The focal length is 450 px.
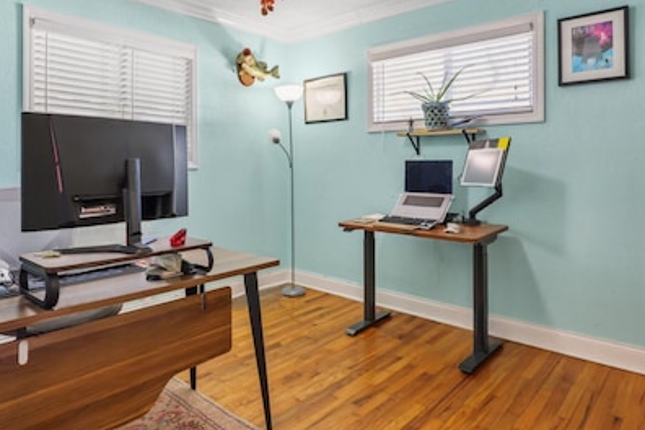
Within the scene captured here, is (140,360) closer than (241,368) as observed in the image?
Yes

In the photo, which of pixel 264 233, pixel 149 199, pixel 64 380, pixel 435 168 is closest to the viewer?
pixel 64 380

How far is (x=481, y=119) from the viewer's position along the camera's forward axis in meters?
3.20

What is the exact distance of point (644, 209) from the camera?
2743 mm

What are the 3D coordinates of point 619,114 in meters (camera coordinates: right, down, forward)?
(1.67, -0.59, 2.77)

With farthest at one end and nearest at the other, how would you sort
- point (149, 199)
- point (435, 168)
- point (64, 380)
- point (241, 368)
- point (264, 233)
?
point (264, 233) > point (435, 168) > point (241, 368) > point (149, 199) > point (64, 380)

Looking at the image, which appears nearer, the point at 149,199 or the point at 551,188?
the point at 149,199

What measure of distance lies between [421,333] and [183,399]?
1679mm

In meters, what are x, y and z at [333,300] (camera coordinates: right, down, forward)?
(0.06, 0.71, 3.94)

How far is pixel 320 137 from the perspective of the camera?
410 centimetres

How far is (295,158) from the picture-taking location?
4284 mm

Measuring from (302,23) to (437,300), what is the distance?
258 cm

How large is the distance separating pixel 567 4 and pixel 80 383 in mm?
3243

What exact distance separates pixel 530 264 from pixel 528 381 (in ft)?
2.54

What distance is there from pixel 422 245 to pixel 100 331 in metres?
2.57

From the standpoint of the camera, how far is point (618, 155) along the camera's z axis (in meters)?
2.79

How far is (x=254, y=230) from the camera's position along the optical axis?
13.3 ft

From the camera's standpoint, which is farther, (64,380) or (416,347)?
(416,347)

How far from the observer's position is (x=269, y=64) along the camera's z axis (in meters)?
4.10

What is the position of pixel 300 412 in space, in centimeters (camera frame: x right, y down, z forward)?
(-12, 93, 223)

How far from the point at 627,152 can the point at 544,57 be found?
2.41ft

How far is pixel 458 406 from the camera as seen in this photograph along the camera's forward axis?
237 centimetres

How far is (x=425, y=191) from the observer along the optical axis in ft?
10.6
